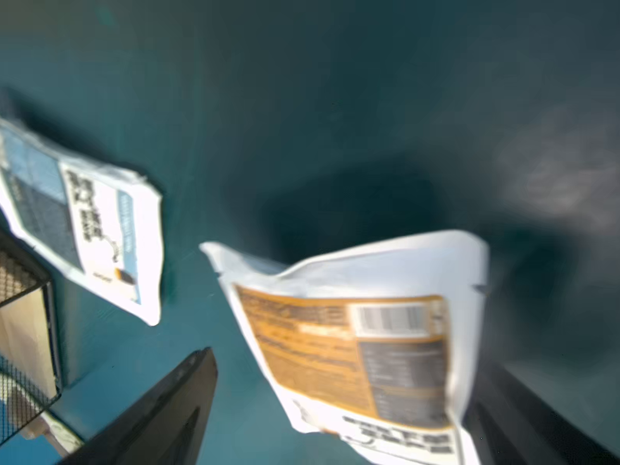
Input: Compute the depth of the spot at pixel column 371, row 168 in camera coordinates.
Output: Approx. 3 inches
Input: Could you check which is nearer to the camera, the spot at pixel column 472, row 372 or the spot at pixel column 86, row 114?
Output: The spot at pixel column 472, row 372
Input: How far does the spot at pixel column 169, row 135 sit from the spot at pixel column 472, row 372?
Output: Approx. 5 inches
